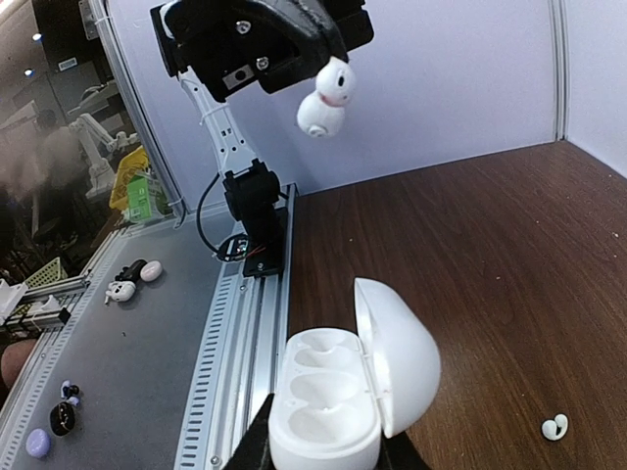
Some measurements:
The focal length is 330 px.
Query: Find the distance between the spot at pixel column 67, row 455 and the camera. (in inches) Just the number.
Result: 11.5
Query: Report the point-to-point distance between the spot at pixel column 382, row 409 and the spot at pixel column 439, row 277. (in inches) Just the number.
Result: 15.5
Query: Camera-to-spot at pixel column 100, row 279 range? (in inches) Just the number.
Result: 25.7
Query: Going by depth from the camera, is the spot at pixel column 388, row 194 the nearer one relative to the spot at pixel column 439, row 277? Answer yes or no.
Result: no
